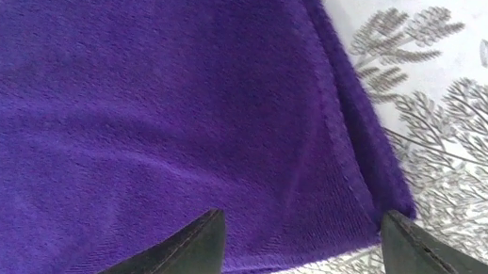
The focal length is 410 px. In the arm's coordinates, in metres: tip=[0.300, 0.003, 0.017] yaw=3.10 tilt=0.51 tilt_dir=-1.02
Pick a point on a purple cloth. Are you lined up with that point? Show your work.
Purple cloth: pixel (143, 98)
Going straight down, the gripper lands at: (313, 197)
Offset right in the image ≈ -0.073 m
Offset up in the image ≈ 0.033 m
Image right, in the arm's axes = (cos(yaw), sin(yaw)) = (cos(3.10), sin(3.10)) = (-0.999, 0.042)
Image up, in the arm's axes = (-sin(yaw), cos(yaw)) = (-0.042, -0.999)
Move = offset right × image right + offset up × image up = -0.073 × (-0.999, 0.042) + 0.033 × (-0.042, -0.999) = (0.072, -0.036) m
Target = tip + move = (0.300, 0.003) + (0.072, -0.036) = (0.372, -0.033) m
Distance to move = √(0.072² + (-0.036)²) = 0.080 m
Lined up (within 0.02 m)? 0.080 ≥ 0.02, so no
